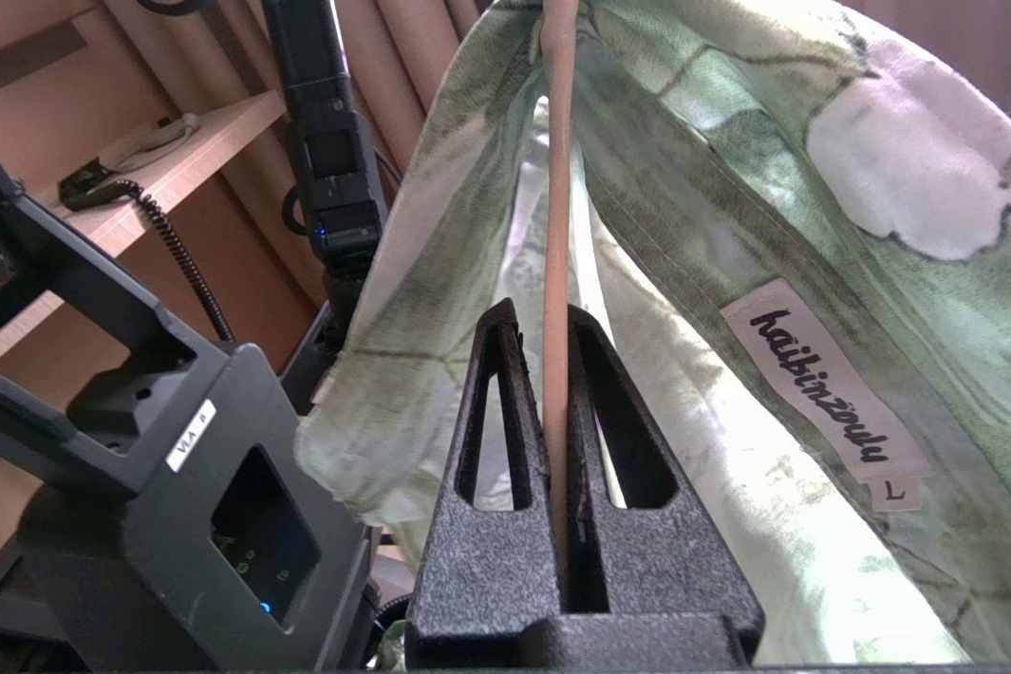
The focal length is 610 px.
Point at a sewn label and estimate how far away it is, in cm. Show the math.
Location: (203, 419)
Edge pixels: (170, 467), (212, 404)
Apparent span = sqrt((212 - 170)^2 + (467 - 404)^2) = 76 px
Physical span: about 3.9 cm
Depth = focal length * physical span / apparent span = 610 * 3.9 / 76 = 31.3 cm
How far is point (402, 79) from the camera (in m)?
1.392
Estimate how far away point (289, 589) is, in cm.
44.4
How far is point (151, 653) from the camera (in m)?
0.337
